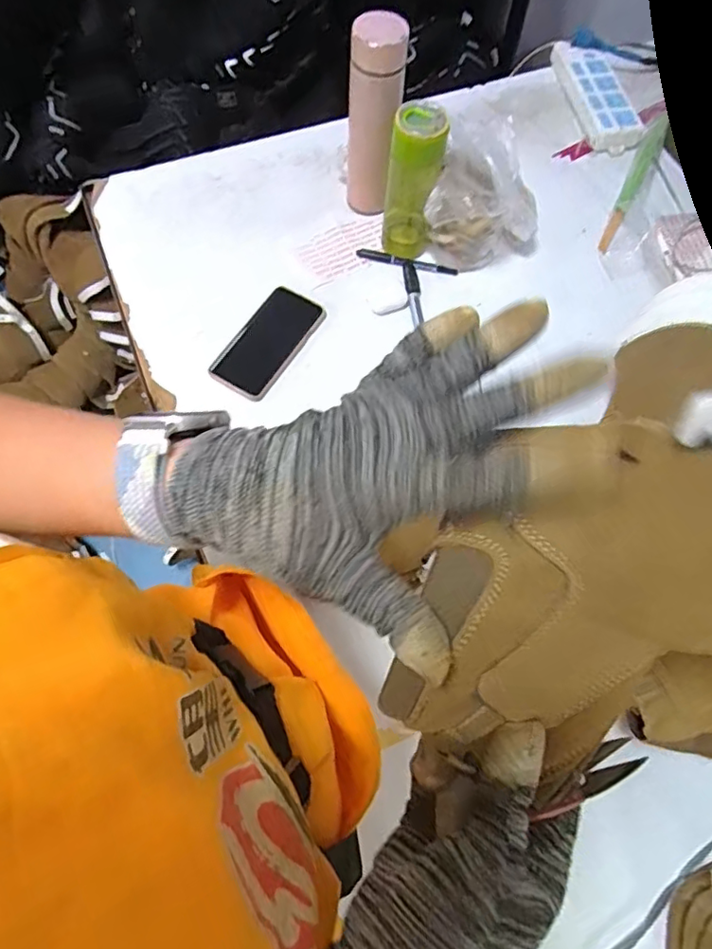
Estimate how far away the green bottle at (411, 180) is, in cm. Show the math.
Endpoints: (425, 103), (402, 258)
True size ≈ 20.0 cm
Apparent size = √((425 - 402)² + (258 - 103)²) = 157 px
Focal length ≈ 560 px
Depth = focal length · true size / apparent size = 560 · 20.0 / 157 = 71.3 cm
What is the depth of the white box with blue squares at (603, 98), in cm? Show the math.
Endpoints: (567, 42), (619, 153)
True size ≈ 20.0 cm
Apparent size = √((619 - 567)² + (153 - 42)²) = 123 px
Depth = focal length · true size / apparent size = 560 · 20.0 / 123 = 91.1 cm
